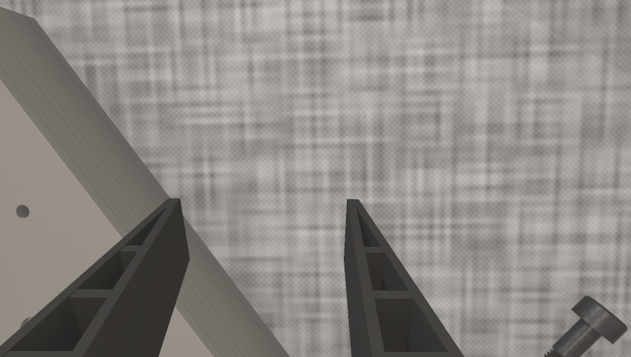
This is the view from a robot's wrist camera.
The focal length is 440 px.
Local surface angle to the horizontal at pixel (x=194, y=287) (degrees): 90 degrees
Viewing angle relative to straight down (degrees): 8 degrees
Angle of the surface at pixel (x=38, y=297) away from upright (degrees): 90 degrees
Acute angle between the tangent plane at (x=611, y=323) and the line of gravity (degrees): 79 degrees
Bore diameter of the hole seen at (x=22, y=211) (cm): 0.5 centimeters
